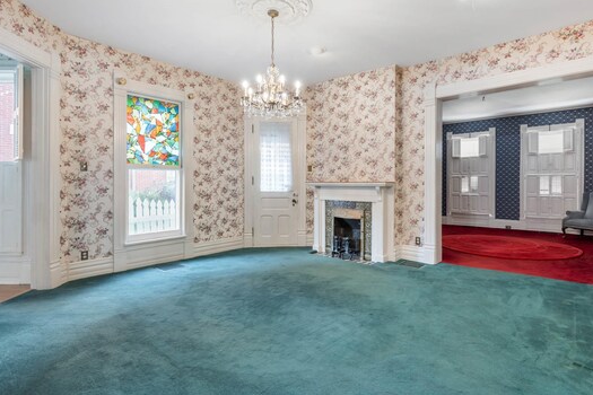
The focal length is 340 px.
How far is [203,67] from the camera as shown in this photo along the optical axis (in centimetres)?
478

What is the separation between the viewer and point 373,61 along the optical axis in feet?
14.8

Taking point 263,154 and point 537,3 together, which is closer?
point 537,3

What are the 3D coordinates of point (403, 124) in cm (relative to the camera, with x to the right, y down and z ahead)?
(155, -105, 477)

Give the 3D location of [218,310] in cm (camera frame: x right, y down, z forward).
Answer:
(-66, 96, 294)

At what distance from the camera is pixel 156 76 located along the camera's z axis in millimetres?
4601

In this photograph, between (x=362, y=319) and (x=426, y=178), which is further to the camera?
(x=426, y=178)

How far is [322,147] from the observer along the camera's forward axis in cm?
560

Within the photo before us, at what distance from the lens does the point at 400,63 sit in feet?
15.1

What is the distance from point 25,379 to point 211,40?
3.45 metres

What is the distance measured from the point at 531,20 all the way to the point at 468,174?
5947 mm

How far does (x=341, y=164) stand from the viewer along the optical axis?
17.6 feet

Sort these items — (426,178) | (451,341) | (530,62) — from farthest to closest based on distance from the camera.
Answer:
(426,178) > (530,62) > (451,341)

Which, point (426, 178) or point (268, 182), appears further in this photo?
point (268, 182)

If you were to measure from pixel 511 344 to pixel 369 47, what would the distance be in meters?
3.39

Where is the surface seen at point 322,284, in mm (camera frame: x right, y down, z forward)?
(284, 931, 3643)

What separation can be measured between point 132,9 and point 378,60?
9.71 ft

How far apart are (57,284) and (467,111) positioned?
834cm

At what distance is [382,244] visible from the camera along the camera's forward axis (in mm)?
4650

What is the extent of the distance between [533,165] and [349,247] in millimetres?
5542

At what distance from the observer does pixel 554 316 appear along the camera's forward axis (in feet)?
8.89

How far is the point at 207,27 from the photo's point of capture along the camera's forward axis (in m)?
3.56

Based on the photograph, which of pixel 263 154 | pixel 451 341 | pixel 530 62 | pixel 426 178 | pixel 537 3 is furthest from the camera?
pixel 263 154
